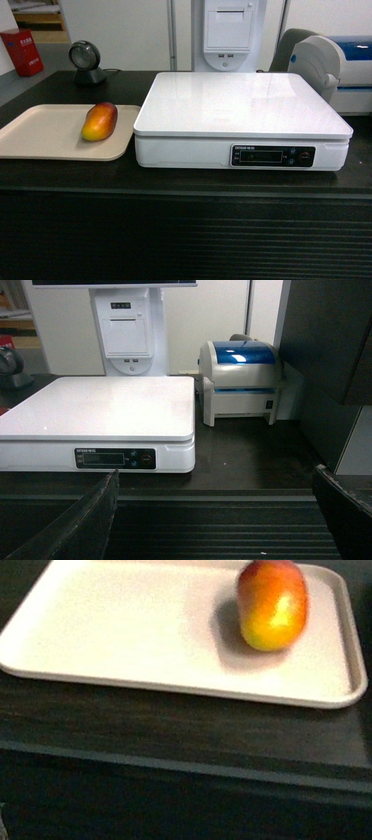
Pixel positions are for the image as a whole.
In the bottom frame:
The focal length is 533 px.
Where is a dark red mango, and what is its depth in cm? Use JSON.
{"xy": [273, 601], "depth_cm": 43.1}
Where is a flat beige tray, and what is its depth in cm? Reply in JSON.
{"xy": [130, 622], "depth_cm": 49.4}
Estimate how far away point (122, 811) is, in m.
0.421
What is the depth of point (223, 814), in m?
0.401
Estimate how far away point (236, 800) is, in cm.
39.2
